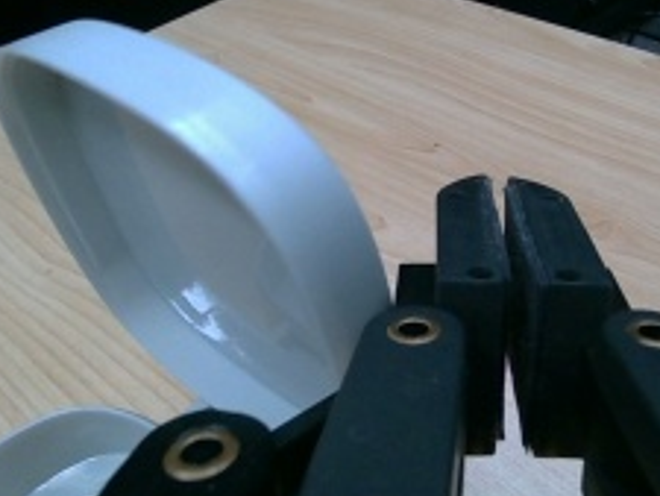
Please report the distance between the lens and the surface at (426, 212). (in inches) 12.7 in
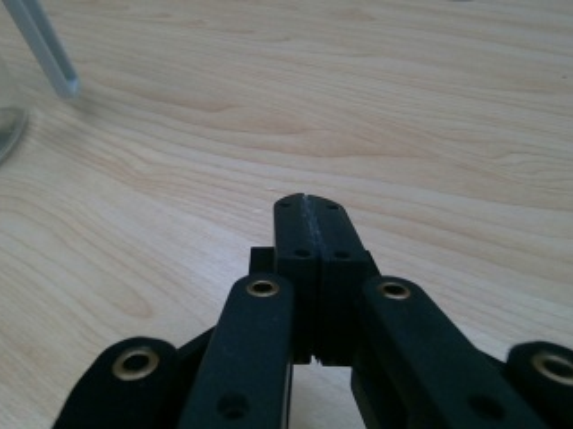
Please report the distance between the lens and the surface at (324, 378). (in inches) 5.3 in
